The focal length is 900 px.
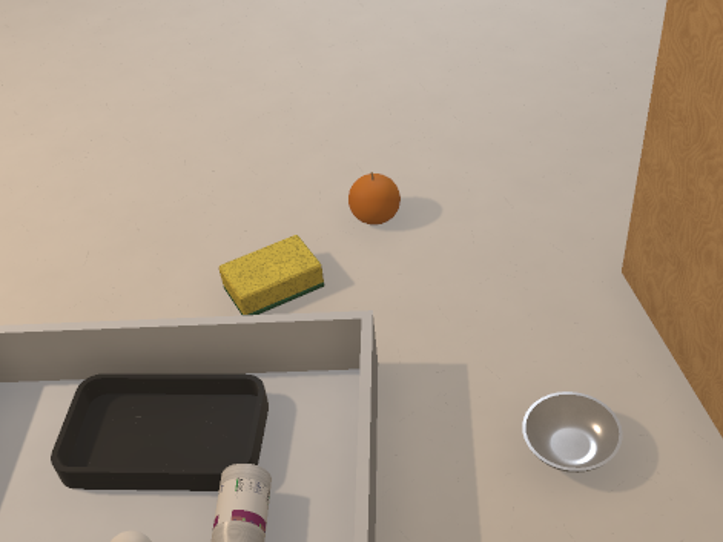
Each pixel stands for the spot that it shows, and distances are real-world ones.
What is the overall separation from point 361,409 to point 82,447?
0.279 m

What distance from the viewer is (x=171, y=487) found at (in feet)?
2.627

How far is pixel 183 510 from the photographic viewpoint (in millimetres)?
788

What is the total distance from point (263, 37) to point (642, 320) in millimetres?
791

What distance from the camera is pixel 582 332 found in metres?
0.909

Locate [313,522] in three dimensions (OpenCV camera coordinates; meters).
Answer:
(-0.041, 0.217, 0.767)

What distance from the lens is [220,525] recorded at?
0.727m

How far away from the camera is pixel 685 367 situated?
0.851 metres

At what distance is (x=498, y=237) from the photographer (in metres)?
1.028

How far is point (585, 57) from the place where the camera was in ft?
4.280

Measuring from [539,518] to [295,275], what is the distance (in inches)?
14.41

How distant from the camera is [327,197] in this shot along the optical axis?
1.109 meters

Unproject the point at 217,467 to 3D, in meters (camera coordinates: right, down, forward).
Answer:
(-0.132, 0.179, 0.815)
